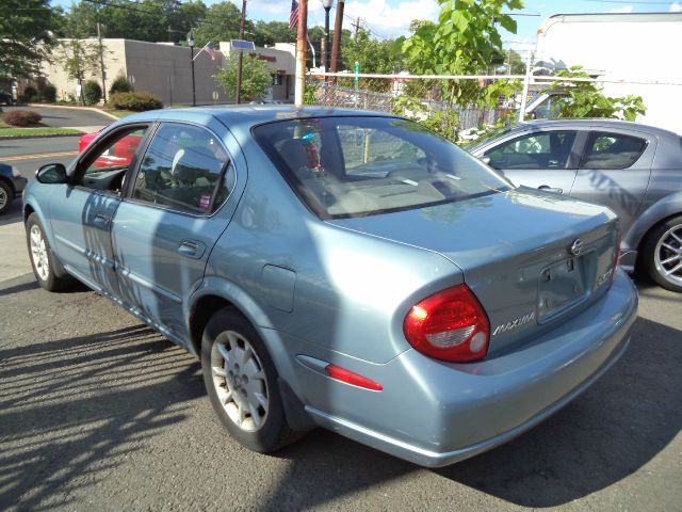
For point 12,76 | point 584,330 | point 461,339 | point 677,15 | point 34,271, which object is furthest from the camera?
point 12,76

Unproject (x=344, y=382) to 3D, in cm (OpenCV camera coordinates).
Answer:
(1, 49, 223)

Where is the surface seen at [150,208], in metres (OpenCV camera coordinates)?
(-1.12, -0.28, 3.38)

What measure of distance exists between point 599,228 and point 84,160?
3550 millimetres

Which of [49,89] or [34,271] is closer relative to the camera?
[34,271]

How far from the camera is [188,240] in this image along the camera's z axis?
9.82 feet

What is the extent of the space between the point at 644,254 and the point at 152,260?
170 inches

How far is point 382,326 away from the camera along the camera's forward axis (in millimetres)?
2084

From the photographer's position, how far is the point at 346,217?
2.53 metres

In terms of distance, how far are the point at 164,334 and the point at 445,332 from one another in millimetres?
2009

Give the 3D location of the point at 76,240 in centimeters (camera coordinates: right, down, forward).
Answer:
(-196, -11, 426)

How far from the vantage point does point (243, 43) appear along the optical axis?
32062 mm

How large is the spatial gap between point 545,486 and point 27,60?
5156cm

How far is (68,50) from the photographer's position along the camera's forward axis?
169 ft

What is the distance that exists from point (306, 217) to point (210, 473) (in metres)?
1.29

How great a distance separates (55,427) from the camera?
3096 millimetres

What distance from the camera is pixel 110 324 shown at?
175 inches

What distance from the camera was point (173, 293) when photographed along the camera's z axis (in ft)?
10.4

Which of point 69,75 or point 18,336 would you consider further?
point 69,75

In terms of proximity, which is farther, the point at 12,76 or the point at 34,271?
the point at 12,76

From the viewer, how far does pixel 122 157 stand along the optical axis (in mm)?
4484

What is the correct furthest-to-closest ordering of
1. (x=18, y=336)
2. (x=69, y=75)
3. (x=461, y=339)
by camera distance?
(x=69, y=75), (x=18, y=336), (x=461, y=339)

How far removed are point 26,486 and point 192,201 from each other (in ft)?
5.15
